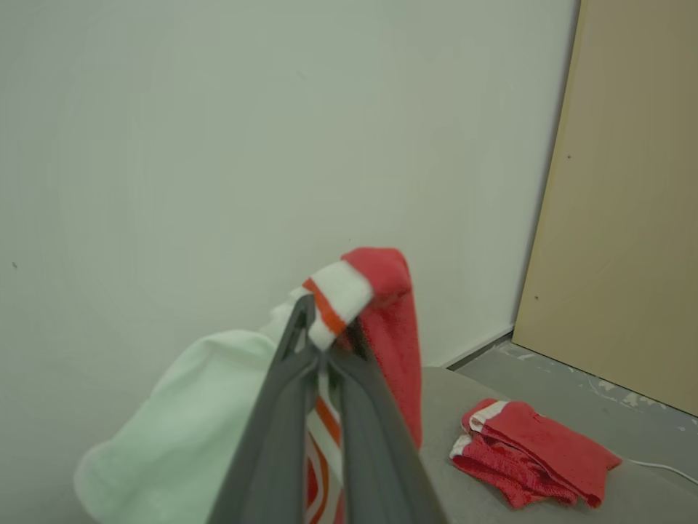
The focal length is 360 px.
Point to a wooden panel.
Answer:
(670, 219)

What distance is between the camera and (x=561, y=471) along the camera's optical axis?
42.0 centimetres

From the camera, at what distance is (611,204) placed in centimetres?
116.2

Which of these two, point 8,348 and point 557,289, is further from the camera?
point 557,289

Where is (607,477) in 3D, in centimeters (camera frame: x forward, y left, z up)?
(47.1, -31.9, -26.7)

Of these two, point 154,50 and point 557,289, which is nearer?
point 154,50

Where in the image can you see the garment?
[390,320]

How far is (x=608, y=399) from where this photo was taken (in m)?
1.140

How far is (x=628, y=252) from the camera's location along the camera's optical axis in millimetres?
1155

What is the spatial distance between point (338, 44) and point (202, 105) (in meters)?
0.283

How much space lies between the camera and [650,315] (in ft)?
3.762

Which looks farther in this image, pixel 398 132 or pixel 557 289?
pixel 557 289

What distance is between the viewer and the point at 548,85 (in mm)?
1169

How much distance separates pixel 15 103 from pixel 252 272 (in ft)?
1.317

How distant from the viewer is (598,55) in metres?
1.106

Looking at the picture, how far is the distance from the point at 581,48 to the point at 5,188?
1.463m

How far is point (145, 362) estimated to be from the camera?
0.546 metres

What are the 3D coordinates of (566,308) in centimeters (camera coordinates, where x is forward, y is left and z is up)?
(130.2, -73.6, -15.9)

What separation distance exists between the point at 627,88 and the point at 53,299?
146.6 centimetres
